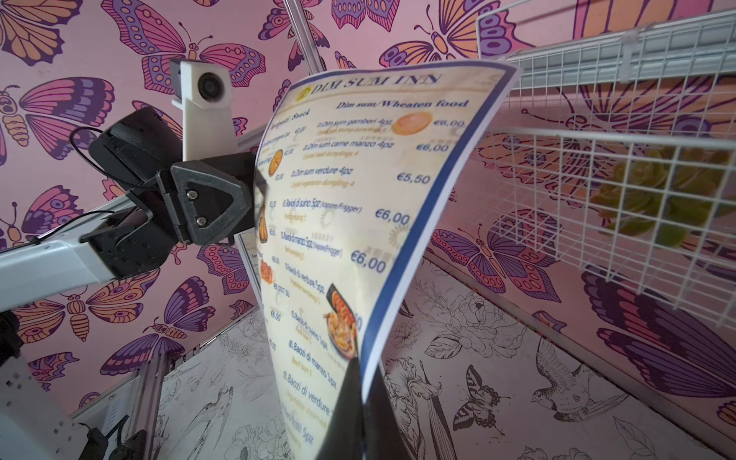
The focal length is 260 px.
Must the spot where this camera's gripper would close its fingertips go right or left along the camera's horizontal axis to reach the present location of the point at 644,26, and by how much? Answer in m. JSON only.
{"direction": "right", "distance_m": 0.209}

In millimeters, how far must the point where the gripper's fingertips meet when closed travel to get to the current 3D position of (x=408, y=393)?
420

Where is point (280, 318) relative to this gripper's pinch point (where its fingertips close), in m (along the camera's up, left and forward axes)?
(0.004, 0.045, 0.045)

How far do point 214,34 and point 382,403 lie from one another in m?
0.770

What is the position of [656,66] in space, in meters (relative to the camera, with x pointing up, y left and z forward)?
(0.108, -0.214, 0.187)

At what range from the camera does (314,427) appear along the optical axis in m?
0.111

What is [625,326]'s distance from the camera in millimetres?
350

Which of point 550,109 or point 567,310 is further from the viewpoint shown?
point 567,310

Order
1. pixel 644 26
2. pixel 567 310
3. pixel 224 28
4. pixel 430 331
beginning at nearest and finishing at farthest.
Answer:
pixel 644 26, pixel 567 310, pixel 430 331, pixel 224 28

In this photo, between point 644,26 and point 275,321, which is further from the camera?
point 644,26

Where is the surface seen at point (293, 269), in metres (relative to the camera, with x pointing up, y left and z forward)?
(-0.020, 0.034, 0.129)

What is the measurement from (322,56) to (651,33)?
25.18 inches

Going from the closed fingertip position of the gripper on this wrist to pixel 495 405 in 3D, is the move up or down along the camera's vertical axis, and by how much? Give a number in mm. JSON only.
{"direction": "down", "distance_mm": 203}

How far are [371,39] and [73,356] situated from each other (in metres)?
0.984

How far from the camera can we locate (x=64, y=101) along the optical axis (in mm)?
513

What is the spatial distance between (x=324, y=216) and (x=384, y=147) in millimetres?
36

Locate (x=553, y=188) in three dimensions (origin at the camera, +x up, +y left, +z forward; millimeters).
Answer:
(46, -252, 340)

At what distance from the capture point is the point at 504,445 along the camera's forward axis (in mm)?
354

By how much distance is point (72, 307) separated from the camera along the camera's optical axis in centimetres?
61.3

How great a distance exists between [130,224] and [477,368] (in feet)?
1.703

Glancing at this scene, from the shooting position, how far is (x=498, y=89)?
0.091 meters

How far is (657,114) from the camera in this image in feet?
0.748

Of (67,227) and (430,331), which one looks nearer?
(67,227)

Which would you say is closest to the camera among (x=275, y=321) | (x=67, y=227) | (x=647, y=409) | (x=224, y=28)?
(x=275, y=321)

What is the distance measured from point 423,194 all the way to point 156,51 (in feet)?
2.427

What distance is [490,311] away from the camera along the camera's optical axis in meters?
0.505

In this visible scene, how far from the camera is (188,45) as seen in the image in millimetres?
575
